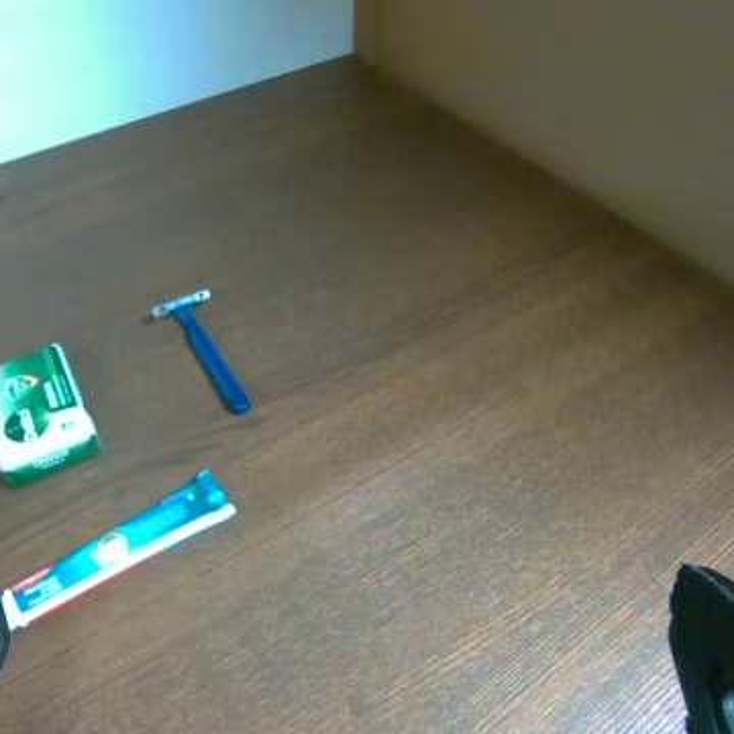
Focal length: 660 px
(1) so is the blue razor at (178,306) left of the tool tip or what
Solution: Yes.
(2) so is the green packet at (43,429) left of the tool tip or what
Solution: Yes.
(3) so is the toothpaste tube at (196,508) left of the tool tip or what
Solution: Yes.
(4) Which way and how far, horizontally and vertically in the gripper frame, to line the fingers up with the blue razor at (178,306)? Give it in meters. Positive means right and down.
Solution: (-0.110, 0.096)
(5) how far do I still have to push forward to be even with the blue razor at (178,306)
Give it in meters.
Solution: 0.400
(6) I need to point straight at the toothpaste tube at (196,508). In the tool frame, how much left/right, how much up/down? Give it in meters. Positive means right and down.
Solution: (-0.073, 0.164)
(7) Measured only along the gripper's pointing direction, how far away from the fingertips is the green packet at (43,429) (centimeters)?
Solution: 27.7
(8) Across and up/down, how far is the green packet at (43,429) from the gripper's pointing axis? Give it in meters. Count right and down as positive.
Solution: (-0.170, 0.131)
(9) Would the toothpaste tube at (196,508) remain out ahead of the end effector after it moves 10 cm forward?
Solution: Yes.
